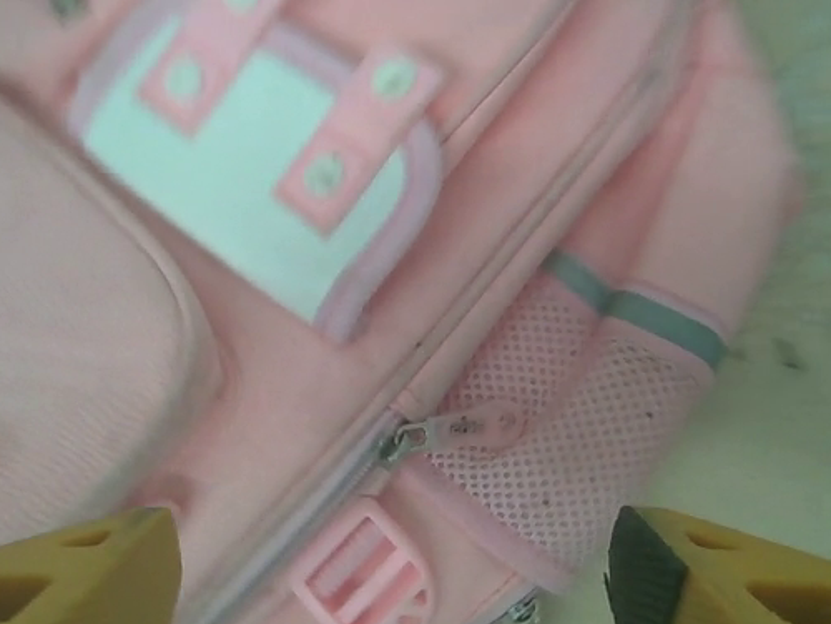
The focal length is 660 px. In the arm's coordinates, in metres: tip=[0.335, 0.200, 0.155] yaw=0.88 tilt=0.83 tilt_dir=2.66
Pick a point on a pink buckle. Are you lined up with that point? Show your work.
Pink buckle: at (366, 578)
Where the gripper would land if lowered vertically: (476, 535)
Gap right in the image ≈ -0.031 m
Gap up in the image ≈ -0.011 m
Image right, in the arm's axes = (cos(yaw), sin(yaw)) = (cos(0.88), sin(0.88)) = (0.637, 0.771)
Image up, in the arm's axes = (-sin(yaw), cos(yaw)) = (-0.771, 0.637)
Move = gap right · image right + gap up · image up = -0.031 · (0.637, 0.771) + (-0.011) · (-0.771, 0.637) = (-0.011, -0.031) m
New position = tip + move = (0.335, 0.200) + (-0.011, -0.031) = (0.324, 0.169) m
Distance to move = √((-0.011)² + (-0.031)²) = 0.033 m
Lined up (within 0.02 m)? 0.033 ≥ 0.02, so no
